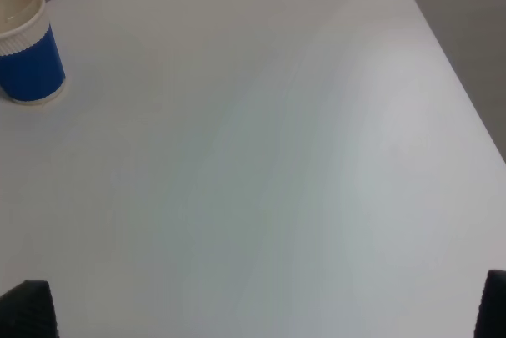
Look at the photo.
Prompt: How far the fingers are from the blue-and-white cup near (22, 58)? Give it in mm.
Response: 397 millimeters

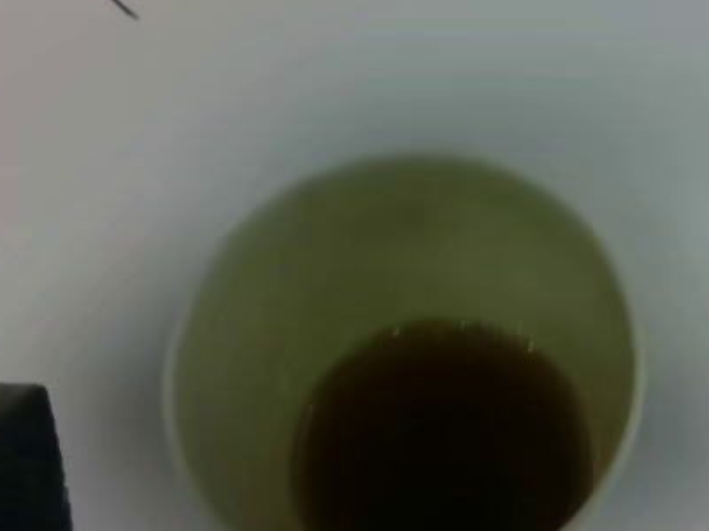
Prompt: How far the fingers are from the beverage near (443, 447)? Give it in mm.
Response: 119 millimeters

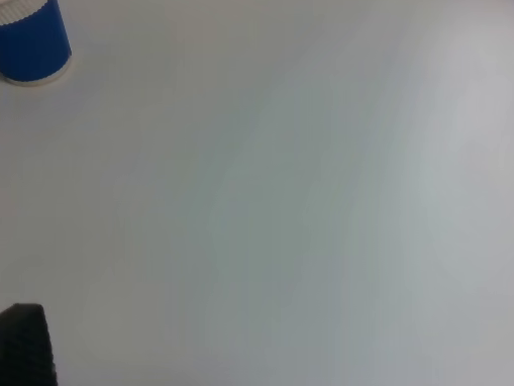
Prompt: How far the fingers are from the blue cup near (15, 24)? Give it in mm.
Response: 394 millimeters

